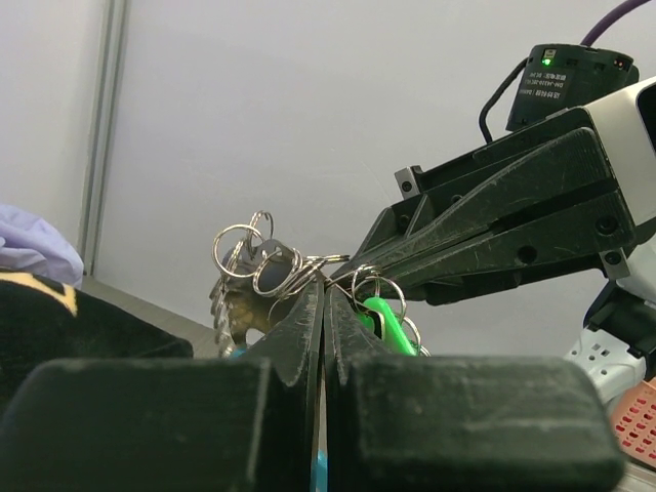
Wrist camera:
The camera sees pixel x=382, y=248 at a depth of 7 inches.
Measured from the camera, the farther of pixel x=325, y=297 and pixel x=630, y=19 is pixel x=630, y=19.
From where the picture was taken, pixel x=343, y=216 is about 29 inches away.
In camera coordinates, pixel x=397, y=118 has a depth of 26 inches.
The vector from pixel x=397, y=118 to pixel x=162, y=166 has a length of 18 inches.
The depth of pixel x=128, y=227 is 32 inches.
